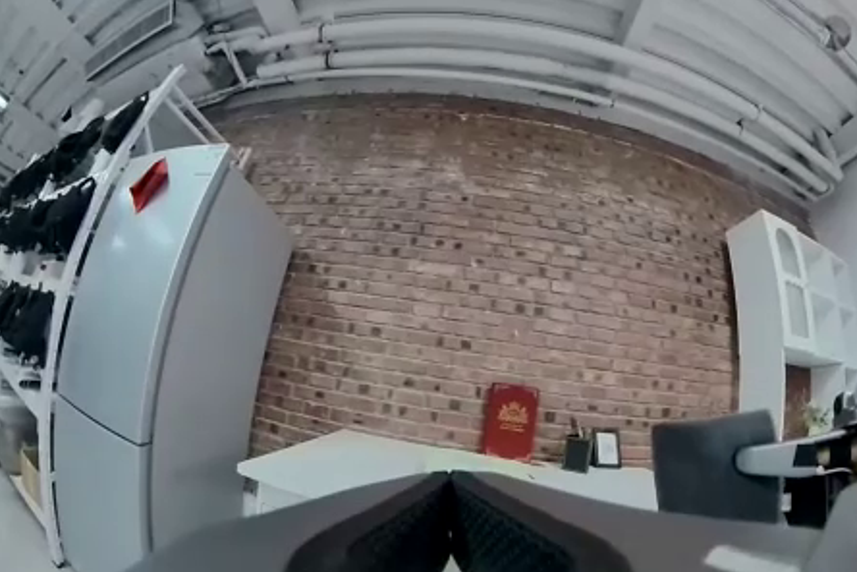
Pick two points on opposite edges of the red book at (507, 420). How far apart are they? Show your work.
Physical span: about 19.8 cm
Edges: (484, 418), (537, 424)
Span in the image = sqrt((537 - 484)^2 + (424 - 418)^2) = 53 px
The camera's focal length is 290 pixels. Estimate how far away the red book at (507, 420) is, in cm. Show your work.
Depth = focal length * physical span / span in the image = 290 * 19.8 / 53 = 108.3 cm
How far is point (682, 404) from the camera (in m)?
1.092
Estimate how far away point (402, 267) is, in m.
1.210
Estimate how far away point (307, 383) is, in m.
1.109
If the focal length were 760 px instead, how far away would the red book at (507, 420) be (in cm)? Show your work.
Depth = focal length * physical span / span in the image = 760 * 19.8 / 53 = 283.9 cm
